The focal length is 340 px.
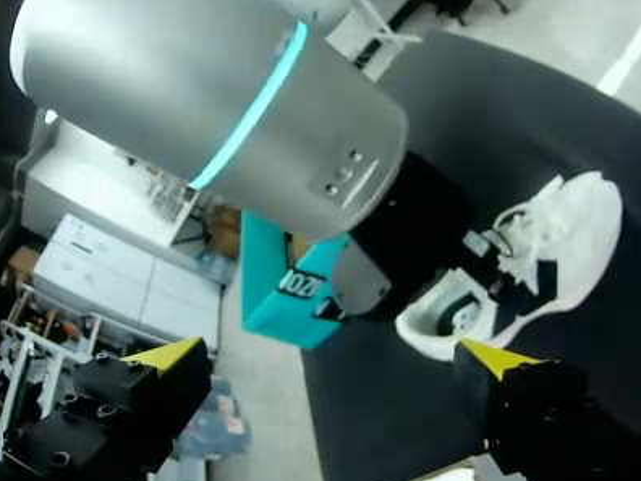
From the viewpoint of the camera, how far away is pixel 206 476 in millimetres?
2285

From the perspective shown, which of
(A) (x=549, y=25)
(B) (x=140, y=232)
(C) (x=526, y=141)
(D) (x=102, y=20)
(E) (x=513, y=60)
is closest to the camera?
(D) (x=102, y=20)

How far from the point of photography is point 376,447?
43.4 centimetres

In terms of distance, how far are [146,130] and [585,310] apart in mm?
408

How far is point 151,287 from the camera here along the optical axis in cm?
295.8

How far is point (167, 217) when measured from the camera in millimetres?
3534

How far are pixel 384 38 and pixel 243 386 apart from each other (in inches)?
123.38

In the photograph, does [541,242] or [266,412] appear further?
[266,412]

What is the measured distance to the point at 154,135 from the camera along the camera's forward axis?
4.57 inches

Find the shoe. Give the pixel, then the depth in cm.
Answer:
(543, 245), 28.7 cm

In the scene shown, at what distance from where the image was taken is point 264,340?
242.0 cm

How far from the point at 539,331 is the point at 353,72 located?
34.6 cm

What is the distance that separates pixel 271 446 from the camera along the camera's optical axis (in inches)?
72.67

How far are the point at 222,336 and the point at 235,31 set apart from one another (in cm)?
326.0

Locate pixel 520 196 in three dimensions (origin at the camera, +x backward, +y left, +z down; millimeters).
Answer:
(-409, -274, -56)

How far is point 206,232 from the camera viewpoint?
3622 millimetres

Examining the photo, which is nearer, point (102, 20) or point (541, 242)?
point (102, 20)

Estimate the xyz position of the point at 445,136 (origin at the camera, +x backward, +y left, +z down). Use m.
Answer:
(-0.584, -0.233, -0.190)
